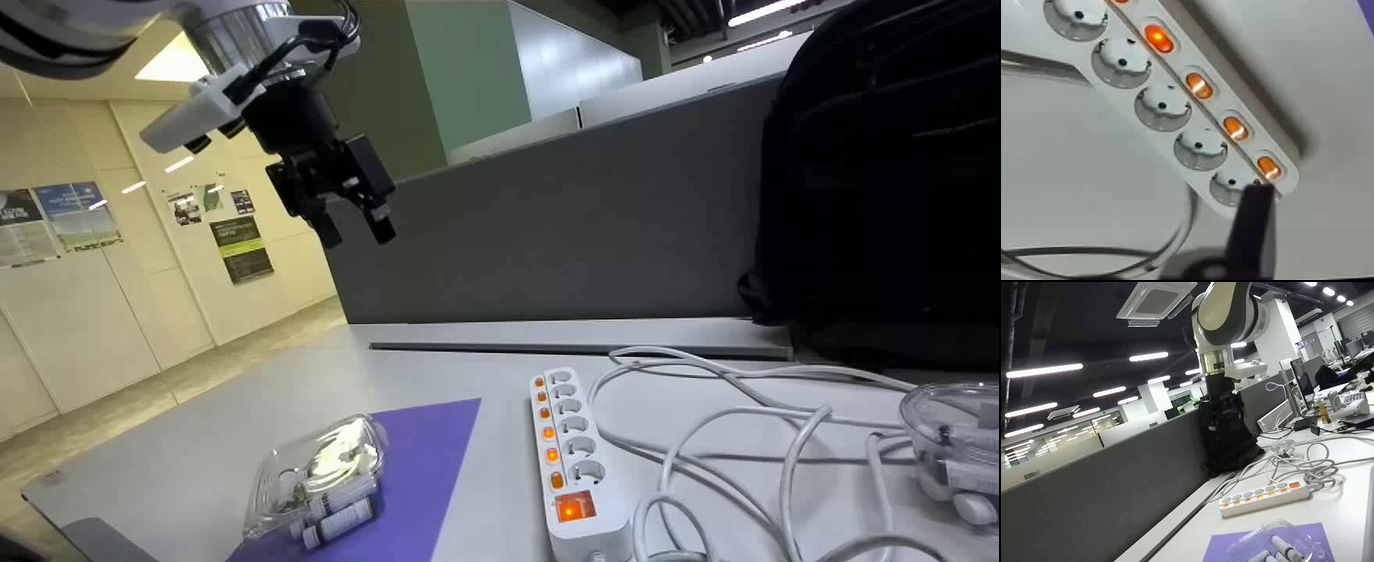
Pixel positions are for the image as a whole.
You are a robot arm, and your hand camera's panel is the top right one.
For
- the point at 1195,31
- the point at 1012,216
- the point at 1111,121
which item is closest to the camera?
the point at 1195,31

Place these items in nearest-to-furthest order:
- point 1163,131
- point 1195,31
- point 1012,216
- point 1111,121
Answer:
point 1195,31 → point 1163,131 → point 1111,121 → point 1012,216

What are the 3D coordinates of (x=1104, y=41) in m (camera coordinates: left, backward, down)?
(0.053, -0.464, -0.066)

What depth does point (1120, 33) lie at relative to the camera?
0.453 metres

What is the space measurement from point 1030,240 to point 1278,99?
10.21 inches

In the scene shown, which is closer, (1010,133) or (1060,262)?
(1010,133)

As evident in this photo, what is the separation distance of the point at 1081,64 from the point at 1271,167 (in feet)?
0.505

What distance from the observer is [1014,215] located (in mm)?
604

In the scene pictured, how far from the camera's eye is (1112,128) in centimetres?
53.9

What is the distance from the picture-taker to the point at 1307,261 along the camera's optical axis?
0.603 metres

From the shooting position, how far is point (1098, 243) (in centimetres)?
61.2

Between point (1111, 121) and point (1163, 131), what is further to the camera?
point (1111, 121)

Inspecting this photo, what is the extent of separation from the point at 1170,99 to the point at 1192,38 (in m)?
0.055

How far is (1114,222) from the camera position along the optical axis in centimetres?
59.6

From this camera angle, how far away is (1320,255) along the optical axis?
59.7cm

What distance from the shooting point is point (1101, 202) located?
585 mm

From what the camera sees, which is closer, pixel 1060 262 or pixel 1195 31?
pixel 1195 31

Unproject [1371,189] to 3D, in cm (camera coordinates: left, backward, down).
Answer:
(-15.5, -54.6, 4.2)

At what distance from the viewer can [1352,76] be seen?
487 millimetres

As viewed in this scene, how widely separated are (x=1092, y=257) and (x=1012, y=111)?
0.156 m

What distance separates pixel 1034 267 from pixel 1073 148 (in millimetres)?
142

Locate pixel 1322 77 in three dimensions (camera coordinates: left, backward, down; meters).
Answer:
(-0.100, -0.491, -0.047)

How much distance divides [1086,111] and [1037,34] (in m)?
0.068
